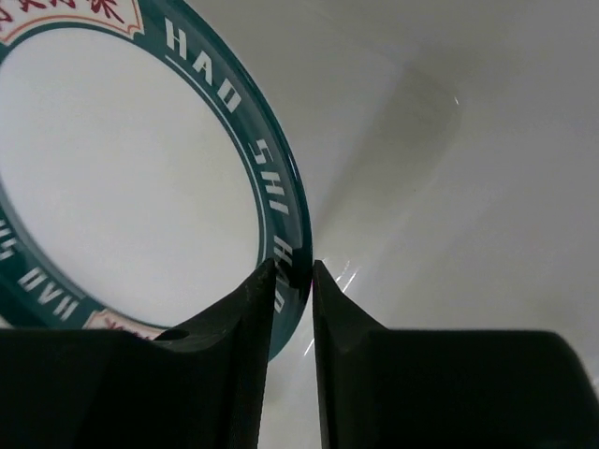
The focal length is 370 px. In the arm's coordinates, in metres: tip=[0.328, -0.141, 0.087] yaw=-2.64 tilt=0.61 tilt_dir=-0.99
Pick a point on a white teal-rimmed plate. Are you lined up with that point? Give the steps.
White teal-rimmed plate: pixel (151, 181)
Going straight down, the gripper lands at: (294, 265)
Gap right in the picture ≈ -0.082 m
Gap up in the picture ≈ 0.027 m
Picture right, in the arm's axes = (cos(yaw), sin(yaw)) = (cos(-2.64), sin(-2.64)) = (-0.877, -0.481)
Picture up, in the arm's axes = (-sin(yaw), cos(yaw)) = (0.481, -0.877)
Move = gap right × picture right + gap up × picture up = -0.082 × (-0.877, -0.481) + 0.027 × (0.481, -0.877) = (0.085, 0.016) m
Target = tip + move = (0.328, -0.141) + (0.085, 0.016) = (0.413, -0.125) m
Distance to move = √(0.085² + 0.016²) = 0.086 m
Lined up (within 0.02 m)? 0.086 ≥ 0.02, so no
